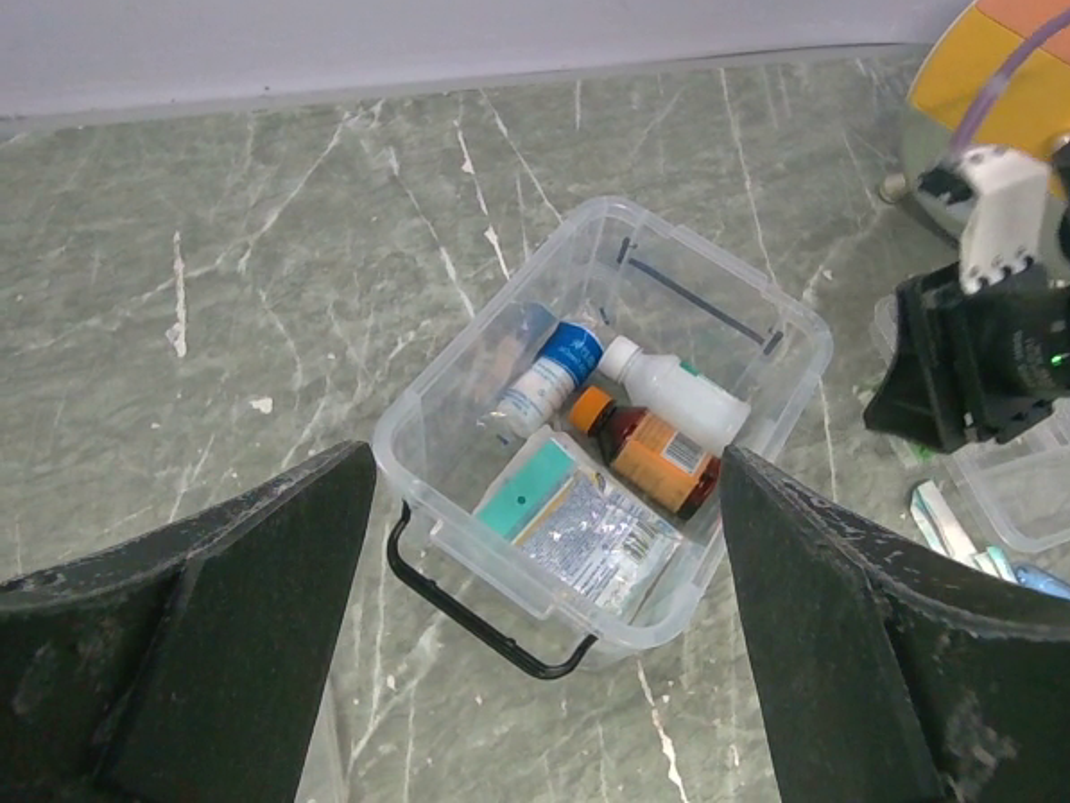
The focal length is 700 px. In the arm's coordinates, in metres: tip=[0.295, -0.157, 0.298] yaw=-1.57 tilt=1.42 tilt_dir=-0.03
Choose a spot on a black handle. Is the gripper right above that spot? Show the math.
Black handle: at (468, 619)
Spot straight below the gripper: (498, 649)
Offset right in the picture: about -0.015 m
Offset up in the picture: about 0.013 m
Picture right, in the arm's axes = (cos(yaw), sin(yaw)) = (cos(-1.57), sin(-1.57)) = (0.001, -1.000)
Picture up, in the arm's axes = (-sin(yaw), cos(yaw)) = (1.000, 0.001)
Move = offset right * picture right + offset up * picture up = -0.015 * (0.001, -1.000) + 0.013 * (1.000, 0.001) = (0.013, 0.015) m
Target = tip + move = (0.295, -0.157) + (0.013, 0.015) = (0.308, -0.142) m
Distance to move = sqrt(0.013^2 + 0.015^2) = 0.01985 m
Lined up (within 0.02 m)? 0.01985 < 0.02, so yes
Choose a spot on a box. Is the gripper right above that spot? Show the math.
Box: at (622, 273)
Spot straight below the gripper: (498, 649)
Offset right in the picture: about 0.067 m
Offset up in the picture: about 0.236 m
Picture right, in the arm's axes = (cos(yaw), sin(yaw)) = (cos(-1.57), sin(-1.57)) = (0.001, -1.000)
Picture up, in the arm's axes = (-sin(yaw), cos(yaw)) = (1.000, 0.001)
Move = offset right * picture right + offset up * picture up = 0.067 * (0.001, -1.000) + 0.236 * (1.000, 0.001) = (0.236, -0.067) m
Target = tip + move = (0.295, -0.157) + (0.236, -0.067) = (0.531, -0.224) m
Distance to move = sqrt(0.236^2 + (-0.067)^2) = 0.245 m
Lined up (within 0.02 m)? 0.245 >= 0.02, so no
